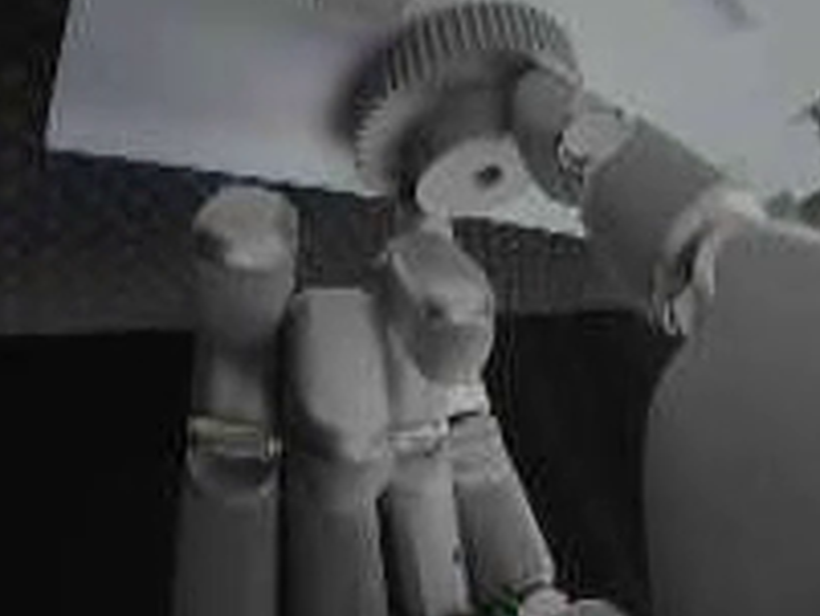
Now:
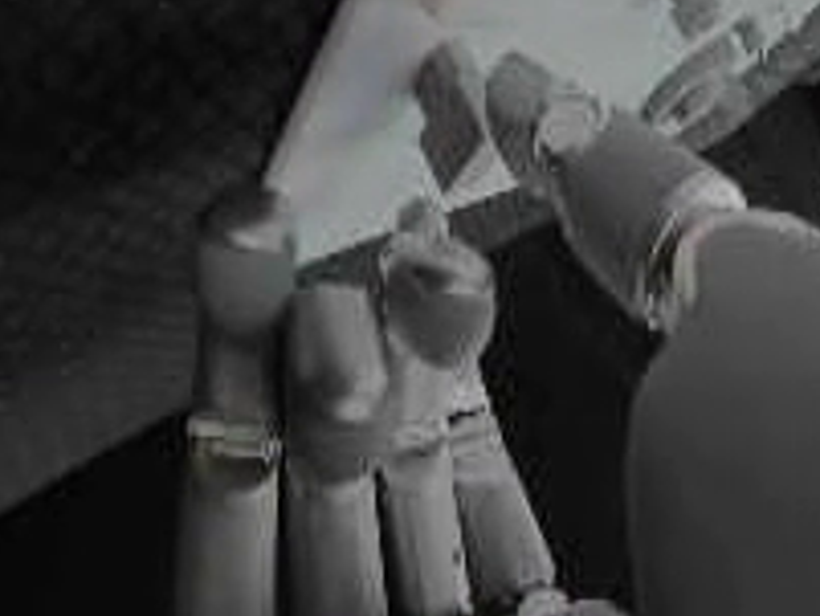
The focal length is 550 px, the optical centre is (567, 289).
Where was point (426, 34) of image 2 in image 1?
out of view
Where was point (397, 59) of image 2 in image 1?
out of view
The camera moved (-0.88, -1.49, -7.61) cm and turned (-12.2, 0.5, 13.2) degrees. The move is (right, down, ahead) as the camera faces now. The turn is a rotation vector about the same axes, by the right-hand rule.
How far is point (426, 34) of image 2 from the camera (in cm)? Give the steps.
Same point in image 1: out of view, so can't triangulate
Depth ~ 11.8 cm
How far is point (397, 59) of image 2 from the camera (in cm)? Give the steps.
Same point in image 1: out of view, so can't triangulate
Depth ~ 11.9 cm
